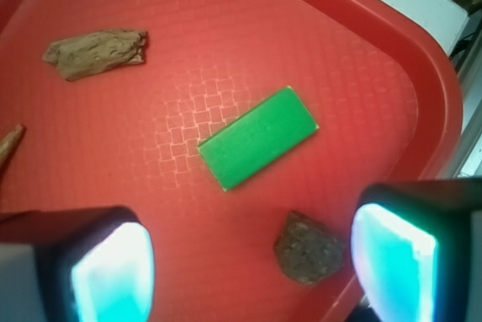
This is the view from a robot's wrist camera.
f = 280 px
The rock width?
[a] 0.7 inches
[b] 1.3 inches
[b]
How far would I have to move to get from the rock located at (310, 249) to the green block located at (258, 137) in a straight line?
[a] 7.2 inches
[b] 2.4 inches
[c] 3.4 inches
[d] 5.0 inches
[b]
